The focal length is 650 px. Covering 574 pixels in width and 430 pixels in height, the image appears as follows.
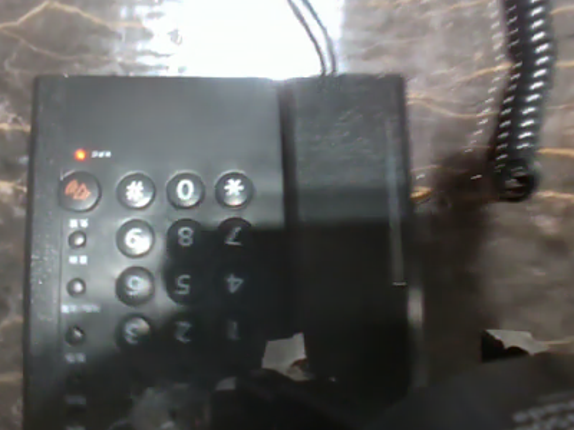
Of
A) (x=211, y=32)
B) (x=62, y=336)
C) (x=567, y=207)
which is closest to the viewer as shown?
(x=62, y=336)

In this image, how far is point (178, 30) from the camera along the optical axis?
0.261m

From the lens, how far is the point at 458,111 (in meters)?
0.276

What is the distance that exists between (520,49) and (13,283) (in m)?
0.232

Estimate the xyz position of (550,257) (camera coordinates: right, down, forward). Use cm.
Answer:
(11.7, 1.9, 29.2)

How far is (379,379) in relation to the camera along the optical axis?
0.810 feet

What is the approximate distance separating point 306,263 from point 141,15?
119mm

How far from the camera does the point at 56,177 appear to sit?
23.7 centimetres

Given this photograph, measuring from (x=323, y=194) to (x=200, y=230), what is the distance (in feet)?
0.160

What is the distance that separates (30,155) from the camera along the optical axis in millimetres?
240

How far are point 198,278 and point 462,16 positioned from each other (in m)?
0.152

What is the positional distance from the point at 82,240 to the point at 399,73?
14.4cm

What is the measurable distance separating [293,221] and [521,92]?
109 mm

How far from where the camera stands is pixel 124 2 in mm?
257

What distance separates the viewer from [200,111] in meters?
0.246

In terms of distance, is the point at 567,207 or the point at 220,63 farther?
the point at 567,207

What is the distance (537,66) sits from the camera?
26.3 centimetres

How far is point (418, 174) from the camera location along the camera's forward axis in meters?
0.280

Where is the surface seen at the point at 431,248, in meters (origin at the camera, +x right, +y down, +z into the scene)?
(0.063, 0.015, 0.286)

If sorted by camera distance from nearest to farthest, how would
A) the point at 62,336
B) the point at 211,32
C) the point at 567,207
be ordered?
the point at 62,336 < the point at 211,32 < the point at 567,207

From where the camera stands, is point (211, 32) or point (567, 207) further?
point (567, 207)

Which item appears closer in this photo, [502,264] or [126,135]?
[126,135]

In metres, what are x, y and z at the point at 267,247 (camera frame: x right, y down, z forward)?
(-0.007, 0.012, 0.244)
